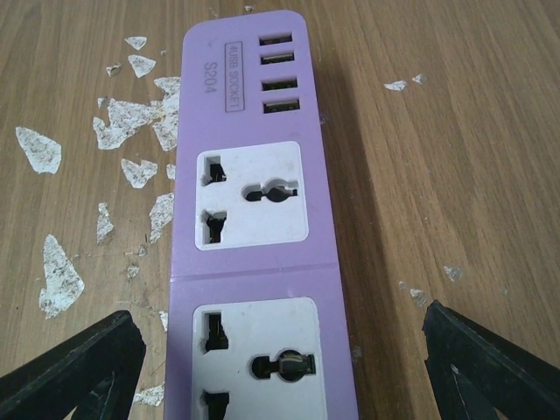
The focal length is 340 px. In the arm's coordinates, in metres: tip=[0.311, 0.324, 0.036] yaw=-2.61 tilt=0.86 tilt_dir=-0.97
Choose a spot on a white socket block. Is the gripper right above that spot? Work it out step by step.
White socket block: at (267, 327)
Spot straight below the gripper: (283, 329)
Error right in the image: about -0.004 m
Error up in the image: about 0.000 m
Image right, in the arm's axes = (cos(yaw), sin(yaw)) = (cos(-2.61), sin(-2.61)) = (-0.862, -0.507)
Image up, in the arm's axes = (-sin(yaw), cos(yaw)) = (0.507, -0.862)
Move = error right * image right + error up * image up = -0.004 * (-0.862, -0.507) + 0.000 * (0.507, -0.862) = (0.003, 0.002) m
Goal = tip + move = (0.311, 0.324) + (0.003, 0.002) = (0.314, 0.326) m
Distance to move = sqrt(0.003^2 + 0.002^2) = 0.004 m
Lined up (within 0.02 m)? 0.004 < 0.02, so yes
